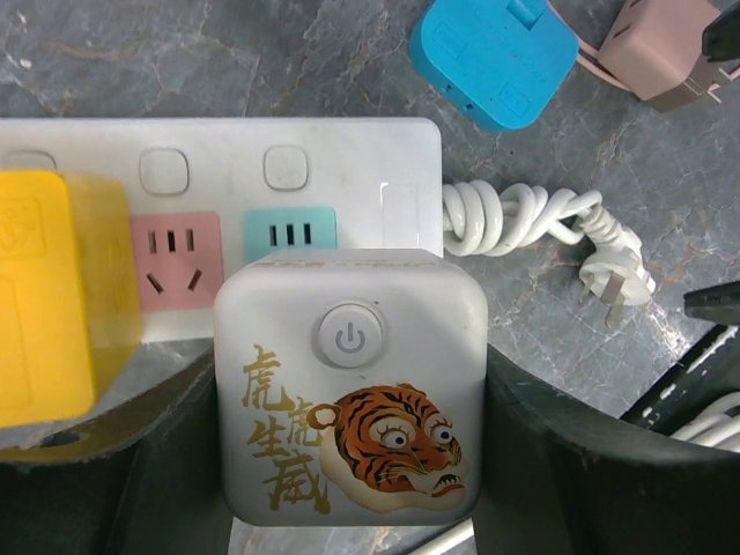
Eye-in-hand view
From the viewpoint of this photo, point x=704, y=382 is 0.282 m away.
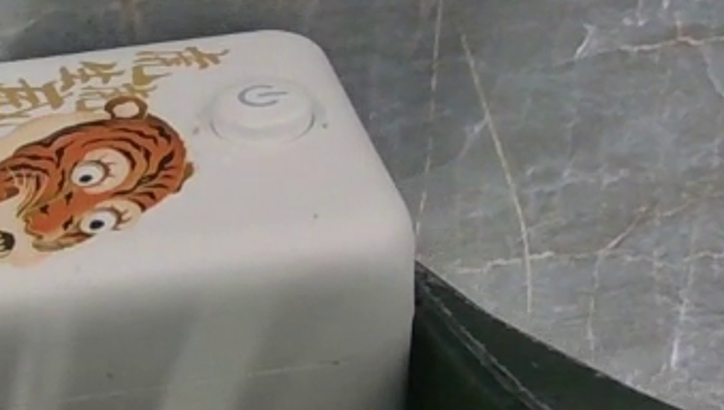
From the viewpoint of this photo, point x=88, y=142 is 0.109 m away.
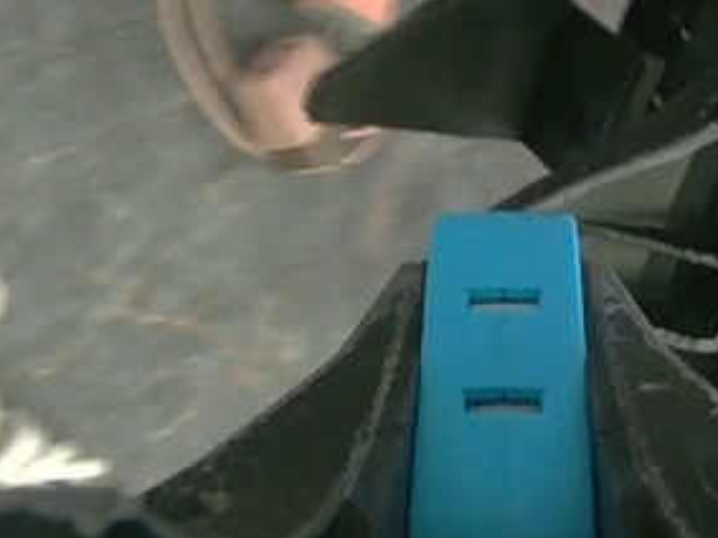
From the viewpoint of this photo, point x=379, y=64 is 0.325 m away.
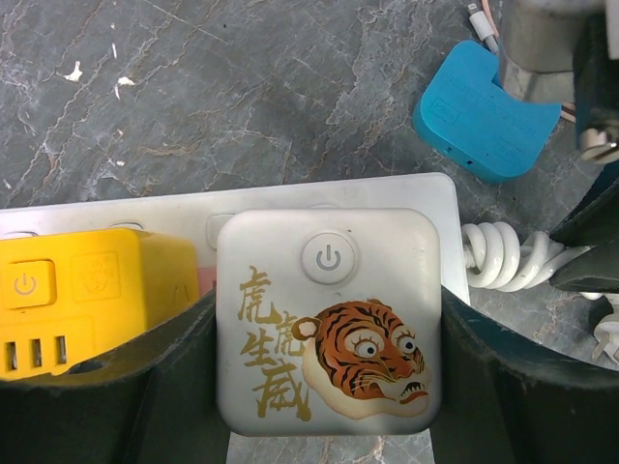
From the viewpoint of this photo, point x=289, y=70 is 0.219 m away.
